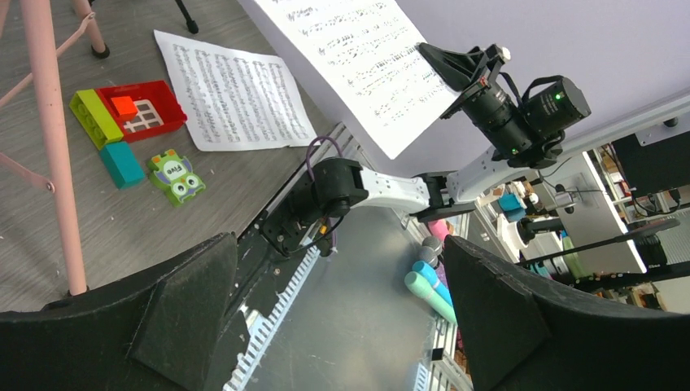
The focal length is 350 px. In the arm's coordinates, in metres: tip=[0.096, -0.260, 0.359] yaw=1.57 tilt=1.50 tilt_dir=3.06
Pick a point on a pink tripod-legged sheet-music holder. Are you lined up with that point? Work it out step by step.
Pink tripod-legged sheet-music holder: pixel (54, 124)
Going straight down, the gripper lands at: (87, 350)
Gap right in the image ≈ -0.109 m
Gap up in the image ≈ 0.105 m
Image right, in the arm's axes = (cos(yaw), sin(yaw)) = (cos(1.57), sin(1.57)) = (0.001, 1.000)
Image up, in the arm's axes = (-sin(yaw), cos(yaw)) = (-1.000, 0.001)
Move = gap right × image right + gap up × image up = -0.109 × (0.001, 1.000) + 0.105 × (-1.000, 0.001) = (-0.105, -0.109) m
Goal = tip + move = (0.096, -0.260) + (-0.105, -0.109) = (-0.009, -0.369) m
Distance to move = √((-0.105)² + (-0.109)²) = 0.151 m
Lined up (within 0.02 m)? 0.151 ≥ 0.02, so no
